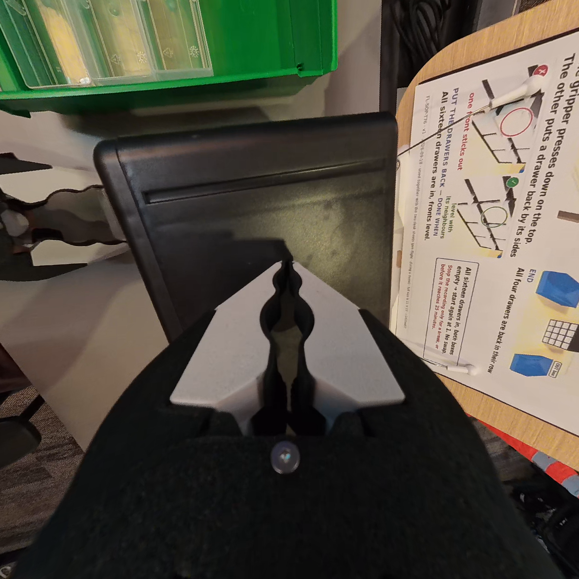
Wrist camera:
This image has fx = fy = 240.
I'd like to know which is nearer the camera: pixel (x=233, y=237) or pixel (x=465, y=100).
Pixel (x=233, y=237) is closest.

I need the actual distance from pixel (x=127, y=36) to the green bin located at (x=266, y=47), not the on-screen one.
About 14 centimeters.

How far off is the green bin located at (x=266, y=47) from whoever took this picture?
Depth: 27 centimeters.

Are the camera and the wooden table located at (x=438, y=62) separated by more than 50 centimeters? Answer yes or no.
no

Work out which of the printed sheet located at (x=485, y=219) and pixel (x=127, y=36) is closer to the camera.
The closer one is the printed sheet located at (x=485, y=219).

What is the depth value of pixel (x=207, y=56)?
That's 26 centimeters.

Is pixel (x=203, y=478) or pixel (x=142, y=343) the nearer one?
I'd say pixel (x=203, y=478).

